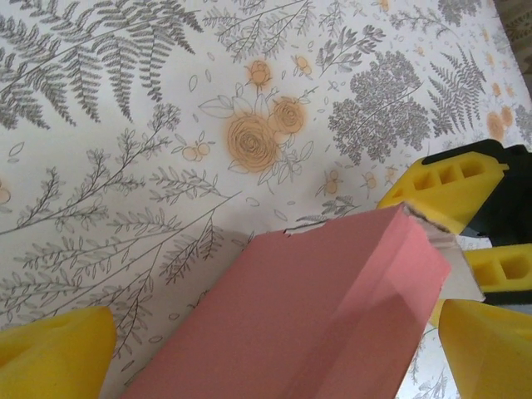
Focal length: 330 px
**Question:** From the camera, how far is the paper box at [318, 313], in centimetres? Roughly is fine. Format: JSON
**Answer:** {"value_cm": 10}

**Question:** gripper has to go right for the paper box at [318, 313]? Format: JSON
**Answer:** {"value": true}

